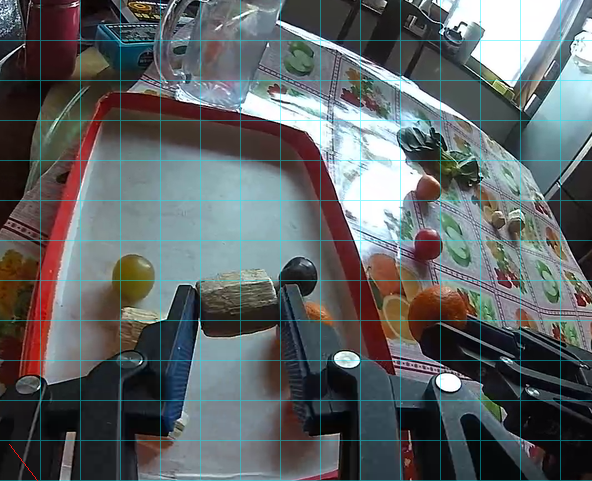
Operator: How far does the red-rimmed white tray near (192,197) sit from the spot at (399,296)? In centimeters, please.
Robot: 19.8
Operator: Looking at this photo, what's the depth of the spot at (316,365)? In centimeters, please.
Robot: 8.3
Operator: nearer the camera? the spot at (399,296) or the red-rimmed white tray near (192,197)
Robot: red-rimmed white tray near (192,197)
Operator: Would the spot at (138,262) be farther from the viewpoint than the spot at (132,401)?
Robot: Yep
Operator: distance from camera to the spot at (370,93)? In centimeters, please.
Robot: 52.2
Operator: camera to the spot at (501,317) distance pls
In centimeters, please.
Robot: 35.8
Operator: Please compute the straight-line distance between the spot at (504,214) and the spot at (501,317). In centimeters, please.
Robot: 25.8
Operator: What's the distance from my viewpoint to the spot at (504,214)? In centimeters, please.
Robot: 53.8
